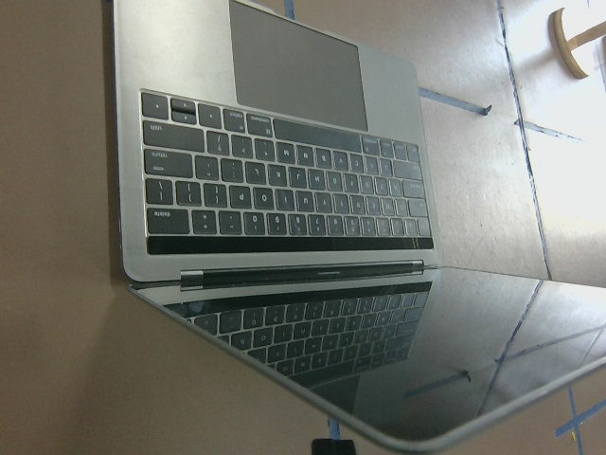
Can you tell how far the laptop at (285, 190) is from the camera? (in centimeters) 33.7
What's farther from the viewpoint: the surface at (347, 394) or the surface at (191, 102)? surface at (191, 102)
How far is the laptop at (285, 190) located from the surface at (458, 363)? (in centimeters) 19.8
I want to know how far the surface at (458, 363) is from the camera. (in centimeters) 17.3
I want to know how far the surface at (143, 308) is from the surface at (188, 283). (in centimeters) 3.0
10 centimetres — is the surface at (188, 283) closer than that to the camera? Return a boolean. False
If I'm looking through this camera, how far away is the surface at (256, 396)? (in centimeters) 30.1
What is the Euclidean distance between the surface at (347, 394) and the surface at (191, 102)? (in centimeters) 23.3
